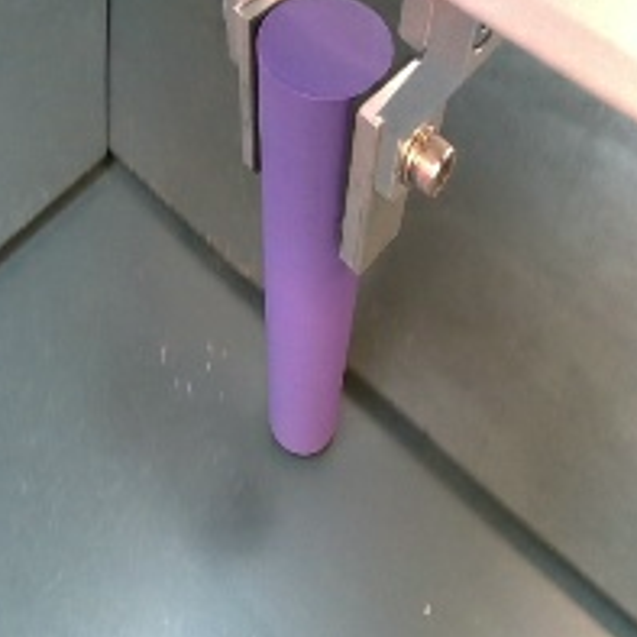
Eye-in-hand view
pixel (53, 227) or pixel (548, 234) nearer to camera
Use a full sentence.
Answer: When pixel (53, 227) and pixel (548, 234) are compared by distance to the camera, the closer is pixel (548, 234).
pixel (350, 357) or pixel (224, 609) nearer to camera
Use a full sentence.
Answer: When pixel (350, 357) and pixel (224, 609) are compared by distance to the camera, the closer is pixel (224, 609).
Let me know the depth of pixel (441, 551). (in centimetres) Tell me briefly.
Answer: The z-distance from the camera to pixel (441, 551) is 22.8 cm.
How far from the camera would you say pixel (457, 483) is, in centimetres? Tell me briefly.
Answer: Pixel (457, 483) has a depth from the camera of 24.1 cm.
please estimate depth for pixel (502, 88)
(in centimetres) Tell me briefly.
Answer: The camera is separated from pixel (502, 88) by 22.0 cm.
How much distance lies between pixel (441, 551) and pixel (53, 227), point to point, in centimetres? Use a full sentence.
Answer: Taking depth into account, pixel (441, 551) and pixel (53, 227) are 25.5 cm apart.
